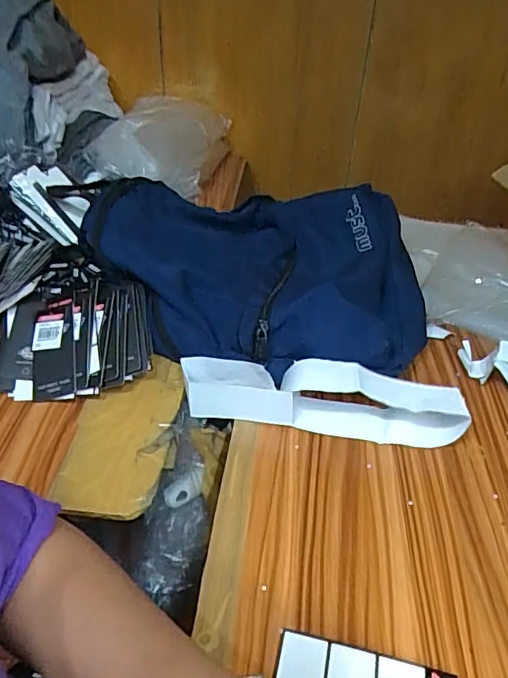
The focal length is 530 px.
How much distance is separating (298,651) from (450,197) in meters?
1.249

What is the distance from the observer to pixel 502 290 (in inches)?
26.16

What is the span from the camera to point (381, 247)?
2.252 ft

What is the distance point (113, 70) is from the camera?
1258 millimetres

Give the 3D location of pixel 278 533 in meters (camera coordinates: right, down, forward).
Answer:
(0.021, 0.162, 0.445)

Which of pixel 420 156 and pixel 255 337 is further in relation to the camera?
pixel 420 156

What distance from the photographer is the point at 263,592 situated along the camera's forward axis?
1.330 feet

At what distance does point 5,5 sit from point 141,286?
585 millimetres

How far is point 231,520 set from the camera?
0.456 metres

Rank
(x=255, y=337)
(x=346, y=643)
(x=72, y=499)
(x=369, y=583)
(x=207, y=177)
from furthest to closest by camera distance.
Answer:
(x=207, y=177)
(x=255, y=337)
(x=72, y=499)
(x=369, y=583)
(x=346, y=643)

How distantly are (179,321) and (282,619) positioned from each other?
0.330m

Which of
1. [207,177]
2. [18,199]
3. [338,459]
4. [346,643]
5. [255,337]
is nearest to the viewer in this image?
[346,643]

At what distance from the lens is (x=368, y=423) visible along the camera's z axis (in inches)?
22.00

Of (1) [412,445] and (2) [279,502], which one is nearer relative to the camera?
(2) [279,502]

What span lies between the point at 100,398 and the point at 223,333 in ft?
0.494

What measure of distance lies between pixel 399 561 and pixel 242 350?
25.9 cm

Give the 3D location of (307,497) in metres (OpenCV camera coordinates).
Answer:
(0.048, 0.142, 0.479)

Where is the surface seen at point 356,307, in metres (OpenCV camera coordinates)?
(0.112, -0.035, 0.587)

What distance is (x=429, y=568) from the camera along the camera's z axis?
1.419 feet

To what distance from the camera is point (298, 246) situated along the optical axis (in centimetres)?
72.1

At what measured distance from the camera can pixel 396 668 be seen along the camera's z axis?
364 millimetres

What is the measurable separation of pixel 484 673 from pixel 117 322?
17.76 inches

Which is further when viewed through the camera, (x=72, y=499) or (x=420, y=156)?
(x=420, y=156)
